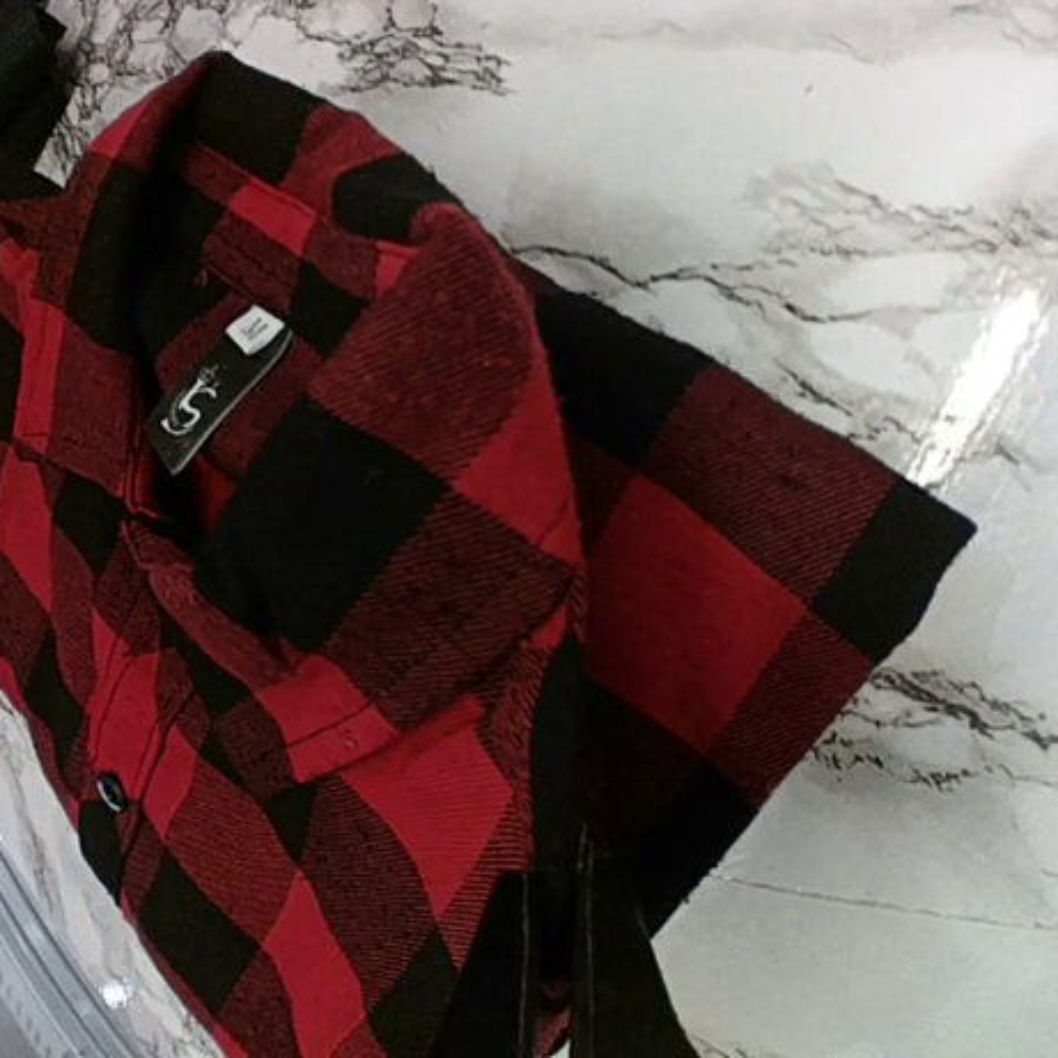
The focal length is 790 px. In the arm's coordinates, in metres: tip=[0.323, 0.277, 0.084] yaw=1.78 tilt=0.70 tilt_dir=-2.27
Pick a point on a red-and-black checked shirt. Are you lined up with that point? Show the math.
Red-and-black checked shirt: at (506, 574)
Where the gripper would land if lowered straight down: (622, 827)
Offset right in the image ≈ -0.005 m
Offset up in the image ≈ 0.043 m
Image right, in the arm's axes = (cos(yaw), sin(yaw)) = (cos(1.78), sin(1.78)) = (-0.208, 0.978)
Image up, in the arm's axes = (-sin(yaw), cos(yaw)) = (-0.978, -0.208)
Move = offset right · image right + offset up · image up = -0.005 · (-0.208, 0.978) + 0.043 · (-0.978, -0.208) = (-0.041, -0.014) m
Goal = tip + move = (0.323, 0.277) + (-0.041, -0.014) = (0.282, 0.263) m
Distance to move = √((-0.041)² + (-0.014)²) = 0.043 m
Lined up (within 0.02 m)? 0.043 ≥ 0.02, so no
